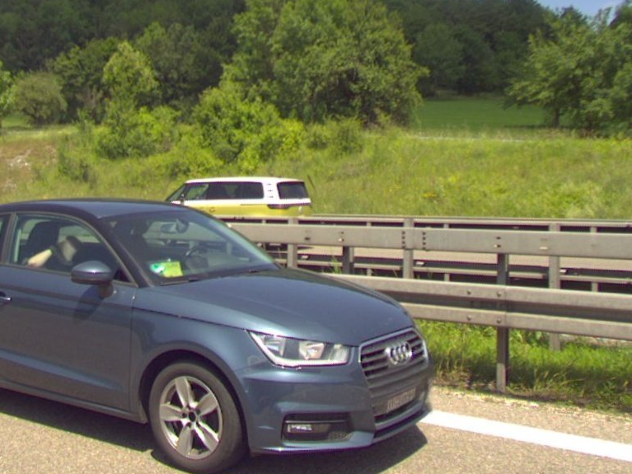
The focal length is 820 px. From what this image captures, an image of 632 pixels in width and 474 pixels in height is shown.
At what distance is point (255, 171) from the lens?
38238 mm

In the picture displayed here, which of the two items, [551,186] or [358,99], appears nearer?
[551,186]

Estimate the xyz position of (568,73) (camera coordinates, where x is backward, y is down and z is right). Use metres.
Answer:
(-54.88, -9.92, 15.13)

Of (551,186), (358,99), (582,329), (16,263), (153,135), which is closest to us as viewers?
(16,263)

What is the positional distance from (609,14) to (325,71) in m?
17.9

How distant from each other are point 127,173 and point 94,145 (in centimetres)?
531

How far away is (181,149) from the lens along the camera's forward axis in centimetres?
4136

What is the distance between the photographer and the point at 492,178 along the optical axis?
32392mm

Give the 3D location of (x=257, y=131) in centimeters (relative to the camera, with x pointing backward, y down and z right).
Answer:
(-4045, -502, -290)

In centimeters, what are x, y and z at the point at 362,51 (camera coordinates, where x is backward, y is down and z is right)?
(-5520, -1185, 289)

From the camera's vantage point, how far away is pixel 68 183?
1667 inches

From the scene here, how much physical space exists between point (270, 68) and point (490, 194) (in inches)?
1476

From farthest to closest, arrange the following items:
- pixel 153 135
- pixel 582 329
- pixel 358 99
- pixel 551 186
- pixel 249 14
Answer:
1. pixel 249 14
2. pixel 358 99
3. pixel 153 135
4. pixel 551 186
5. pixel 582 329

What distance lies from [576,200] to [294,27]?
3366cm

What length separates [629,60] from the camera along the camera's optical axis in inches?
2128

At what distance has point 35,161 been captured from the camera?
48996 millimetres

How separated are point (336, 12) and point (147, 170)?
23.3 meters

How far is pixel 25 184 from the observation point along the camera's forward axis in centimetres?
4504

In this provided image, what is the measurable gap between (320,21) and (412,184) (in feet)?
92.3

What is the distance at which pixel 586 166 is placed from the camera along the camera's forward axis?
31.3 m

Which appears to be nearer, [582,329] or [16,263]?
[16,263]

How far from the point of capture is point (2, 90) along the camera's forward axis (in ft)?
187

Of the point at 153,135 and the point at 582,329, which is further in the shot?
the point at 153,135
